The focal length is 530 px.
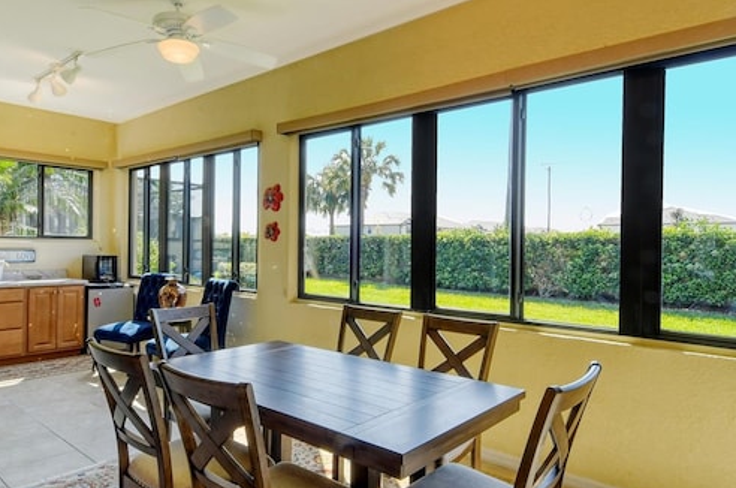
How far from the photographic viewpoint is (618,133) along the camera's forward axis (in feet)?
9.80

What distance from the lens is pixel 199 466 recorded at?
1.63 meters

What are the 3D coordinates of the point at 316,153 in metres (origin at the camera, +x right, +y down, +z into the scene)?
(-0.44, -0.75, 4.42)

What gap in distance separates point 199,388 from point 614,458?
2.31 metres

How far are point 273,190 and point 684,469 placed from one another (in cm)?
342

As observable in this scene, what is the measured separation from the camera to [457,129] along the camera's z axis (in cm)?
362

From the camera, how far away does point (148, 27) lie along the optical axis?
3595 millimetres

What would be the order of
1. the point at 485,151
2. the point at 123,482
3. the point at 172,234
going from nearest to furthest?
the point at 123,482 < the point at 485,151 < the point at 172,234

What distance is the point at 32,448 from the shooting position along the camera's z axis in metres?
3.13

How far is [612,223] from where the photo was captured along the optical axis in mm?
2988

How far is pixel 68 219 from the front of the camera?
632cm

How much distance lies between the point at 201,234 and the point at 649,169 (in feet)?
13.6

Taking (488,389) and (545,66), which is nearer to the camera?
(488,389)

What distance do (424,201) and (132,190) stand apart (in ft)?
14.2

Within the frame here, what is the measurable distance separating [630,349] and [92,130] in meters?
6.27

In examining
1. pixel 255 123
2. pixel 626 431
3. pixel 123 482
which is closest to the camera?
pixel 123 482

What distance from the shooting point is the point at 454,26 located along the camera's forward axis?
3455 millimetres

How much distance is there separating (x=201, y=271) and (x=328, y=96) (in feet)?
7.86

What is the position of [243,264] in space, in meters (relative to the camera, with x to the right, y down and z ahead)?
(-1.20, 0.20, 4.97)

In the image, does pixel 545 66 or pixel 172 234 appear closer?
pixel 545 66

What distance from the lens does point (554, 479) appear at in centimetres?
176

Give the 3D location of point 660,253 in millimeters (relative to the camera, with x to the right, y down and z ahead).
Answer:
(1486, 55, 2812)

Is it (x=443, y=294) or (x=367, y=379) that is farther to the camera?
(x=443, y=294)
